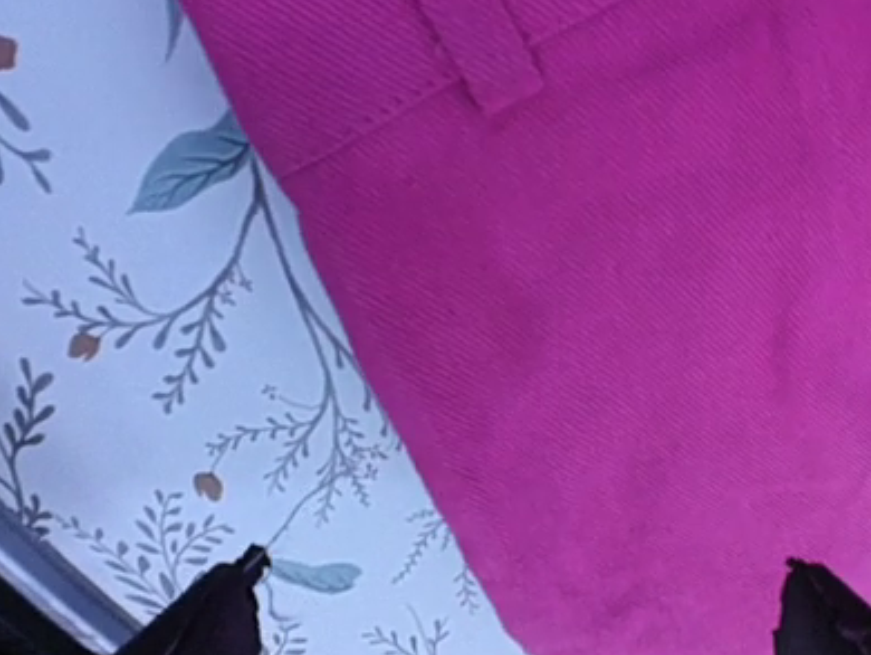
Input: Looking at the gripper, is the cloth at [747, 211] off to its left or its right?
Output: right
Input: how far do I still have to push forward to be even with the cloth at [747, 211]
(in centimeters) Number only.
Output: 8
